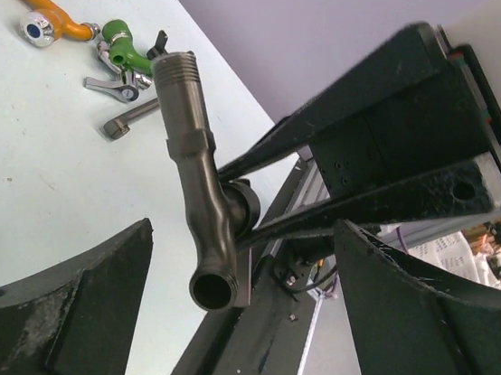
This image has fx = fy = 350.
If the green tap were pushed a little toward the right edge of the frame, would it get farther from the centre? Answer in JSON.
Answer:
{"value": "no"}
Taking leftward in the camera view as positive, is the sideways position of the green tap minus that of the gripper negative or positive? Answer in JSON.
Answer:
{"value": "positive"}
